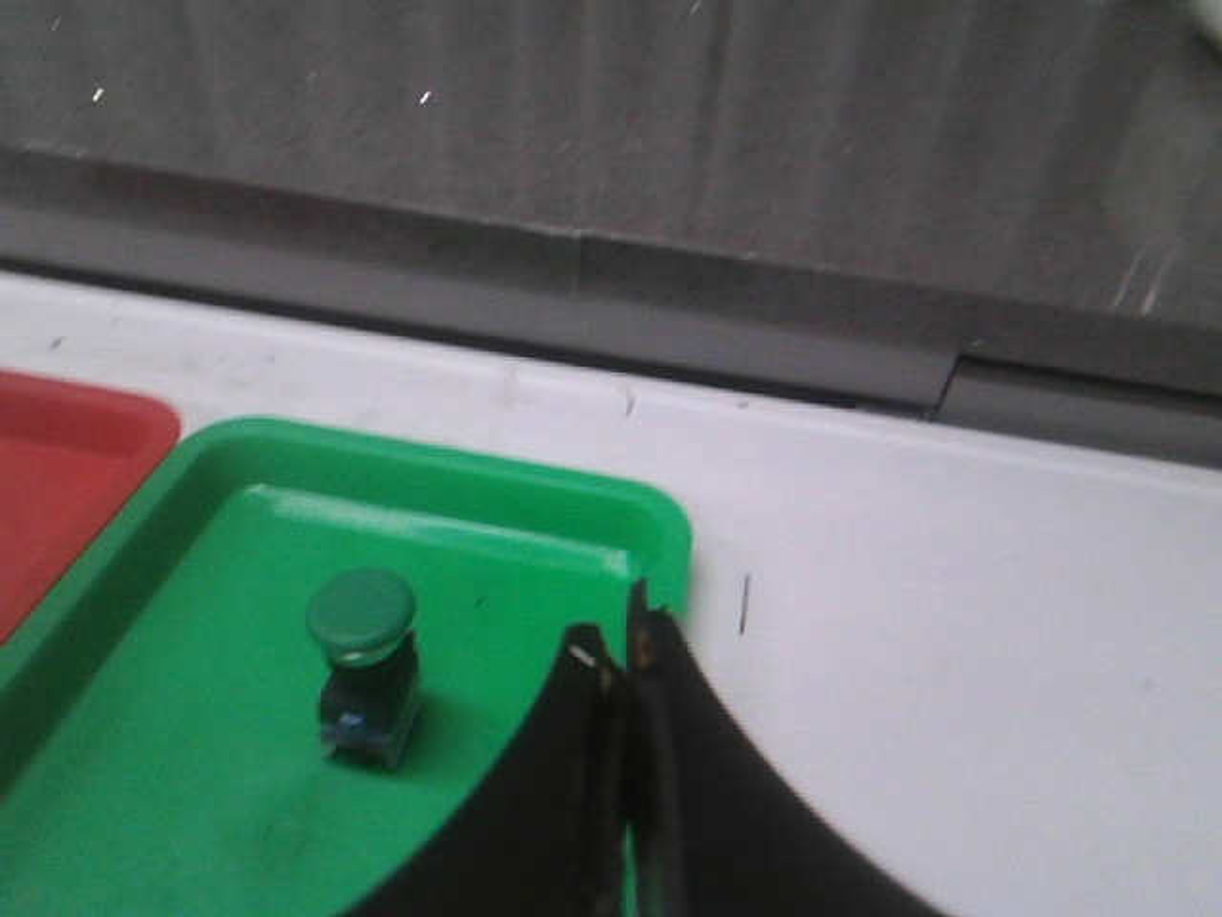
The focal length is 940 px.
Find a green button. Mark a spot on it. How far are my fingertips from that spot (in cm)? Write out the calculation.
Where the fingertips would meet: pixel (629, 694), depth ~ 11.7 cm
Green button: pixel (363, 612), depth ~ 33.7 cm
Forward = object depth - fingertip depth = 33.7 - 11.7 = 22.0 cm
Right of the fingertips ~ -8.9 cm
Down from the fingertips ~ 3.1 cm
Straight-line distance = sqrt(forward**2 + right**2 + down**2) = sqrt(22.0**2 + (-8.9)**2 + 3.1**2) = 23.9 cm
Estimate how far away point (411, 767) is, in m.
0.375
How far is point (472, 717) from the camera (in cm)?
39.4
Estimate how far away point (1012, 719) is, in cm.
41.3
